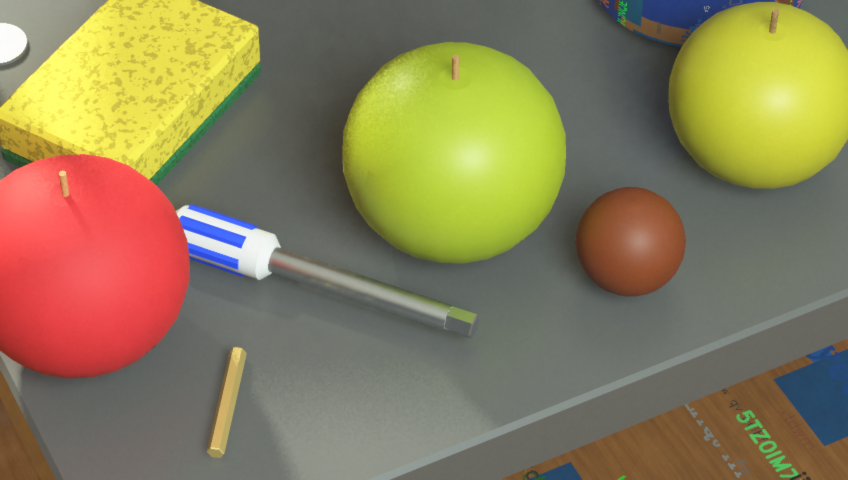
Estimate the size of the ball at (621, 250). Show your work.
Physical size ~ 3.9 cm
Opposite edges: (592, 280), (669, 203)
Apparent size = sqrt((669 - 592)**2 + (280 - 203)**2) = 109 px
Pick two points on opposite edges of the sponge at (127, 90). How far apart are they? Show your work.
Physical size ~ 6.5 cm
Opposite edges: (72, 35), (188, 151)
Apparent size = sqrt((188 - 72)**2 + (151 - 35)**2) = 164 px
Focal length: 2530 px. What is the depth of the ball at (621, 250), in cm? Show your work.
Distance from the camera = focal length * physical size / apparent size = 2530 * 3.9 / 109 = 90.5 cm
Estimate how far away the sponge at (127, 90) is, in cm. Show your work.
Distance from the camera = focal length * physical size / apparent size = 2530 * 6.5 / 164 = 100.3 cm
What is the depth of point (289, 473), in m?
0.874
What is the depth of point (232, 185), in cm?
96.6
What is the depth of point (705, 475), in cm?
174.4
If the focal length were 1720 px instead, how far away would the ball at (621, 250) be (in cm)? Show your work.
Distance from the camera = focal length * physical size / apparent size = 1720 * 3.9 / 109 = 61.5 cm
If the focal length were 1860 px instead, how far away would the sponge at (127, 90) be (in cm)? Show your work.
Distance from the camera = focal length * physical size / apparent size = 1860 * 6.5 / 164 = 73.7 cm
